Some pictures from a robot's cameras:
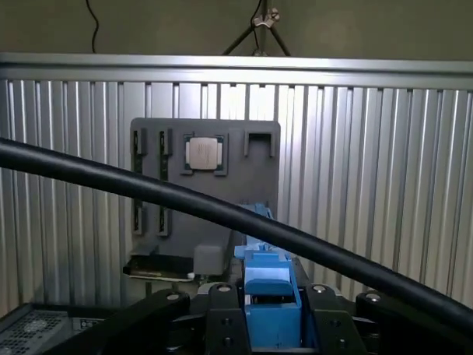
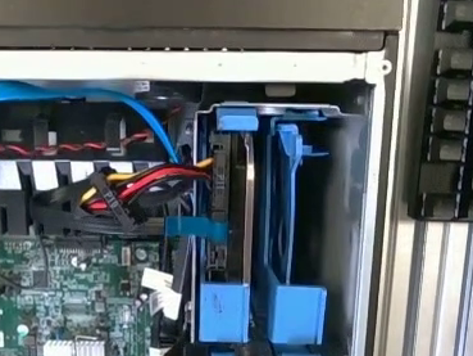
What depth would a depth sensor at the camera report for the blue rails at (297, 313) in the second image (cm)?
22.0cm
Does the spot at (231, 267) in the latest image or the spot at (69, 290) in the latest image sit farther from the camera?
the spot at (69, 290) in the latest image
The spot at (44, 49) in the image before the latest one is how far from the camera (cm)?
129.6cm
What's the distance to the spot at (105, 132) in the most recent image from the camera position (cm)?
25.0cm
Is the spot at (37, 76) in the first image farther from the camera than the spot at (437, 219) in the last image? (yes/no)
yes
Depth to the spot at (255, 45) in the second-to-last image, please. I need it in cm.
111.5cm
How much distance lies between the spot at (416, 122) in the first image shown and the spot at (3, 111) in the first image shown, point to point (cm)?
58.2cm
